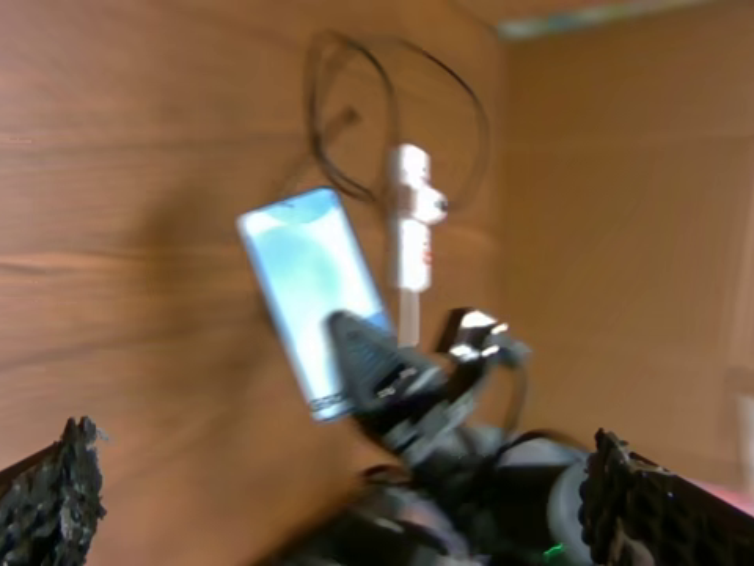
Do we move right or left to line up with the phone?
left

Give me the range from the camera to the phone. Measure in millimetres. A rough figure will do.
371

